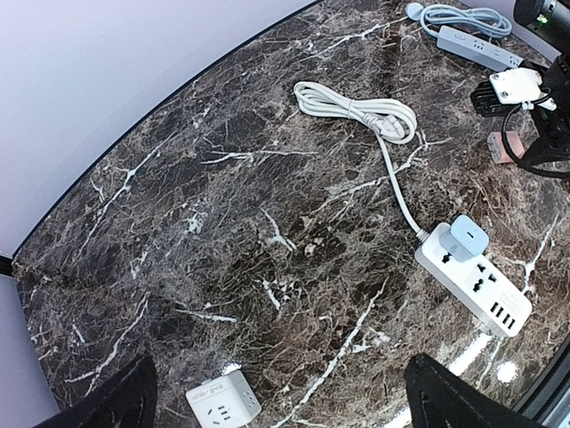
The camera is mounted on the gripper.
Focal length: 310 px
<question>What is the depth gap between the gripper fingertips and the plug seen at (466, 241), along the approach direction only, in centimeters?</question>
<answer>16.5cm</answer>
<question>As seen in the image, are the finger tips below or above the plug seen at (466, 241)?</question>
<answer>Below</answer>
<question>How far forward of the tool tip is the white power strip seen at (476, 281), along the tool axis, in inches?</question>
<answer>6.5in</answer>
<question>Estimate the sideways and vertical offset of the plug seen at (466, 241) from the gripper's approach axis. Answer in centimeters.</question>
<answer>Right: 18.1cm; down: 4.1cm</answer>
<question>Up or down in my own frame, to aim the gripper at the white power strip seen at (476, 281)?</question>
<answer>Down</answer>
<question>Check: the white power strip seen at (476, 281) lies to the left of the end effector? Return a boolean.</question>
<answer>False</answer>
